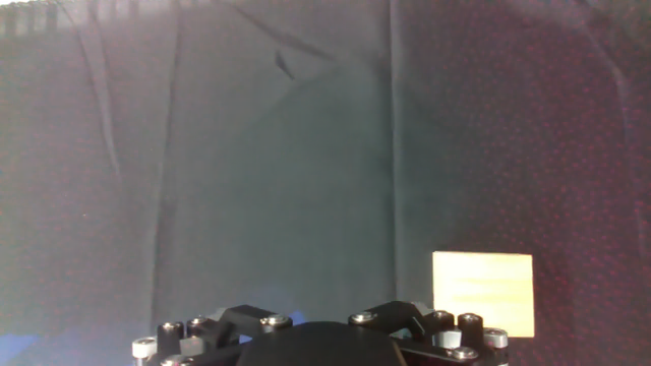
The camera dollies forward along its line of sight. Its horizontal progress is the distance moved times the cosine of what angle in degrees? 80
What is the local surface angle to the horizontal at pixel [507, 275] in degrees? 4
